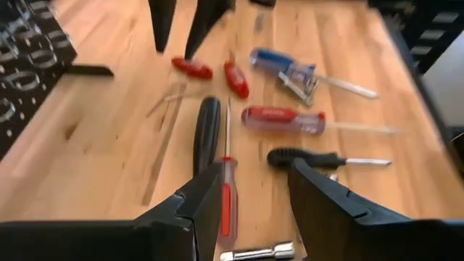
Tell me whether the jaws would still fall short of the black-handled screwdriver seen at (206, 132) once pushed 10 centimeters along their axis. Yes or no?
yes
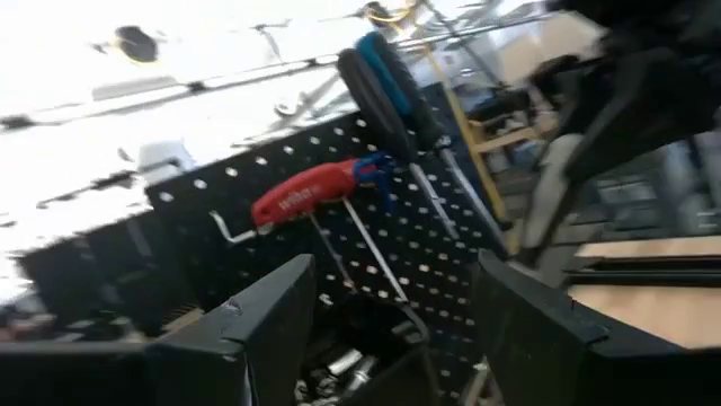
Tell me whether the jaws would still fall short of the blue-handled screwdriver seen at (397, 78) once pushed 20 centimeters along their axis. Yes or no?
yes
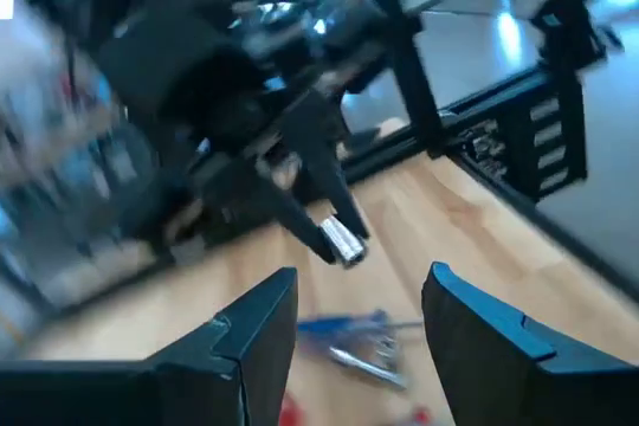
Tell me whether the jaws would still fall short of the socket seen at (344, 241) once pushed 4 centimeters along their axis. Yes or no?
yes
